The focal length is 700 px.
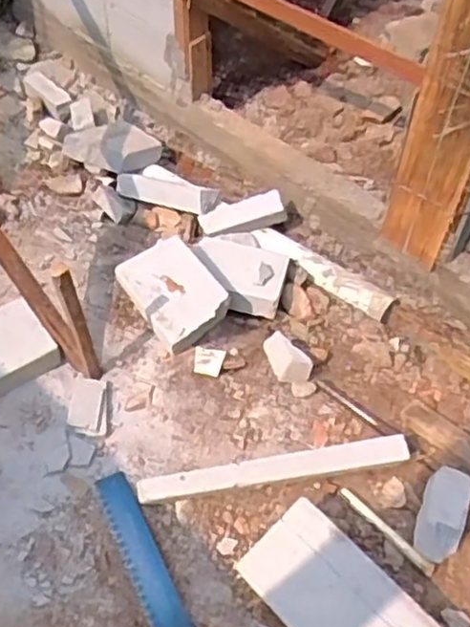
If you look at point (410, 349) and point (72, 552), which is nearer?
point (72, 552)

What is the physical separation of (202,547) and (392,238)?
0.93 meters

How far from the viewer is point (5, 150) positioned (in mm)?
2314

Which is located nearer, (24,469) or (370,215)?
(24,469)

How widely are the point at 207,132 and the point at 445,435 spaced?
121.5 cm

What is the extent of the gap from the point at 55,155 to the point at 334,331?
1107mm

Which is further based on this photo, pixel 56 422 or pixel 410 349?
pixel 410 349

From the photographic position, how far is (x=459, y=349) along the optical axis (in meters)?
1.79

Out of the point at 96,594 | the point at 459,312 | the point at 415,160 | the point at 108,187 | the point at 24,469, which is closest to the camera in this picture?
the point at 96,594

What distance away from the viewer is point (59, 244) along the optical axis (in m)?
2.04

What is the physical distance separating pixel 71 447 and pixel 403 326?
0.90 m

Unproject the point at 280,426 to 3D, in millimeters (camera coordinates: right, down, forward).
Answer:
(102, 263, 1678)

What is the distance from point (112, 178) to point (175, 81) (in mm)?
384

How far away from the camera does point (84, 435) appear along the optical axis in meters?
1.60

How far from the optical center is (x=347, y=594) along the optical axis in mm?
1337

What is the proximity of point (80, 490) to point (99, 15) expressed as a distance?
1.64 metres

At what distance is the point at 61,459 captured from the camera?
157.0 centimetres

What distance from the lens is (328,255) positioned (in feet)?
7.09

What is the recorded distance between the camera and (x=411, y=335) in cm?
185.7

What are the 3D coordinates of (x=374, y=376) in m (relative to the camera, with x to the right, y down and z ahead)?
(0.350, 0.156, 1.830)

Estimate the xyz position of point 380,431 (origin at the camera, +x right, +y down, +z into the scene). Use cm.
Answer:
(33.5, 27.3, 169.1)

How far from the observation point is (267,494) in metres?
1.56

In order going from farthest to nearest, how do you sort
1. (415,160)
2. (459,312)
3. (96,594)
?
(459,312) > (415,160) > (96,594)
